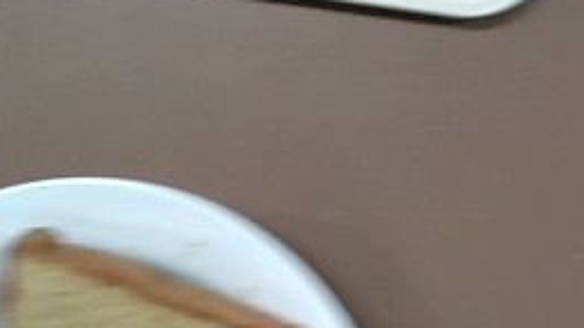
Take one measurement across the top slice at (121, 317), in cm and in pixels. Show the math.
Real size ≈ 10.9 cm
Edges: (2, 315), (280, 320)
Apparent size = √((280 - 2)² + (320 - 315)²) = 278 px
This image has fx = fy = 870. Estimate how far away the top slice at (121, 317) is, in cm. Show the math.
Distance = focal length · real size / apparent size = 870 · 10.9 / 278 = 34.1 cm
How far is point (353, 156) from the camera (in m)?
0.368
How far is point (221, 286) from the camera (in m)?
0.348
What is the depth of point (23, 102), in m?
0.364
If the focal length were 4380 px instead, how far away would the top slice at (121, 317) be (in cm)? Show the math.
Distance = focal length · real size / apparent size = 4380 · 10.9 / 278 = 171.7 cm
